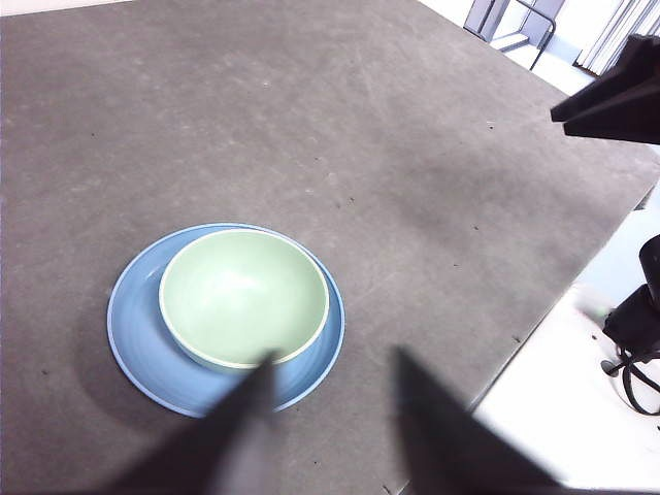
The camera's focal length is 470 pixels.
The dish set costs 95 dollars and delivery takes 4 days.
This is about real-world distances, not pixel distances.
how far between the spot at [405, 455] and the spot at [597, 456]
43.1 centimetres.
Please compute the straight-line distance between the bowl @ [242, 295] and the spot at [631, 150].
77.6 centimetres.
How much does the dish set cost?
95 dollars
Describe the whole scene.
An empty pale green bowl sits on a blue plate on a grey-brown tabletop. Two blurry dark gripper fingers reach in from the bottom edge. Some black equipment shows at the right side, with a pale floor beyond the table.
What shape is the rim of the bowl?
The rim of the bowl is round.
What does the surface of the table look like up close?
It has a mottled, stone-like look with small dark specks scattered over it.
